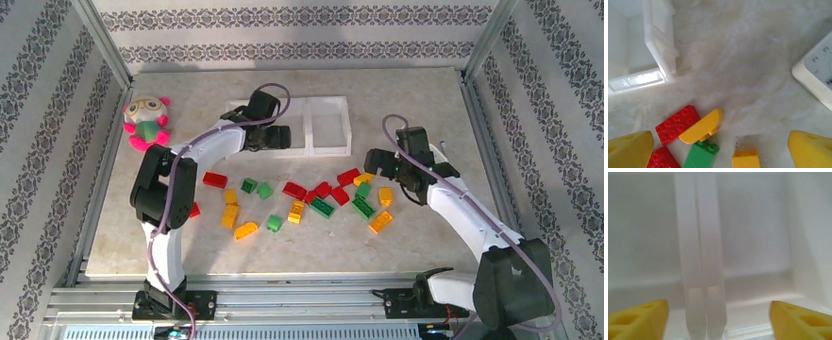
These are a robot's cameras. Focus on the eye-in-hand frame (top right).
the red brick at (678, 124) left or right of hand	Left.
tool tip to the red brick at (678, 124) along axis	9 cm.
